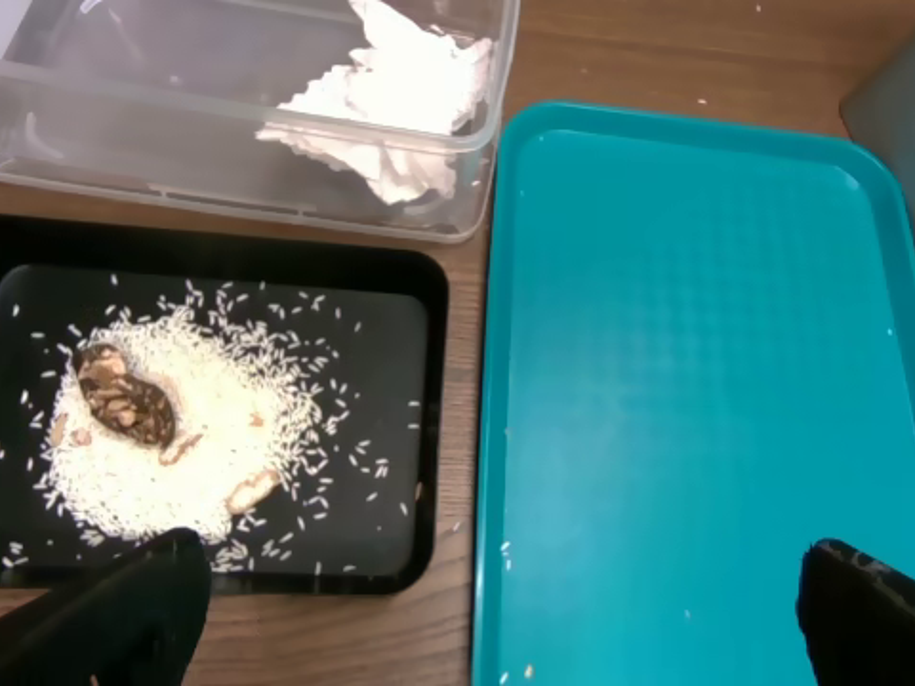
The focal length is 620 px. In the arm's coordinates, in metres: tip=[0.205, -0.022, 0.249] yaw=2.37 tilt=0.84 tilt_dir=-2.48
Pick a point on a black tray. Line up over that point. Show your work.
Black tray: at (395, 553)
Where the gripper would land: (429, 581)
Error right in the image ≈ -0.020 m
Error up in the image ≈ 0.014 m
Image right, in the arm's axes = (cos(yaw), sin(yaw)) = (cos(2.37), sin(2.37)) = (-0.717, 0.697)
Image up, in the arm's axes = (-sin(yaw), cos(yaw)) = (-0.697, -0.717)
Move = error right × image right + error up × image up = -0.020 × (-0.717, 0.697) + 0.014 × (-0.697, -0.717) = (0.005, -0.024) m
Target = tip + move = (0.205, -0.022) + (0.005, -0.024) = (0.210, -0.046) m
Length of the move = √(0.005² + (-0.024)²) = 0.025 m
Lined up to begin with (within 0.02 m)? 0.025 ≥ 0.02, so no
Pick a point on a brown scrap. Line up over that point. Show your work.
Brown scrap: at (130, 404)
Where the gripper would land: (429, 581)
Error right in the image ≈ -0.158 m
Error up in the image ≈ 0.082 m
Image right, in the arm's axes = (cos(yaw), sin(yaw)) = (cos(2.37), sin(2.37)) = (-0.717, 0.697)
Image up, in the arm's axes = (-sin(yaw), cos(yaw)) = (-0.697, -0.717)
Move = error right × image right + error up × image up = -0.158 × (-0.717, 0.697) + 0.082 × (-0.697, -0.717) = (0.056, -0.169) m
Target = tip + move = (0.205, -0.022) + (0.056, -0.169) = (0.261, -0.191) m
Length of the move = √(0.056² + (-0.169)²) = 0.178 m
Lined up to begin with (within 0.02 m)? 0.178 ≥ 0.02, so no
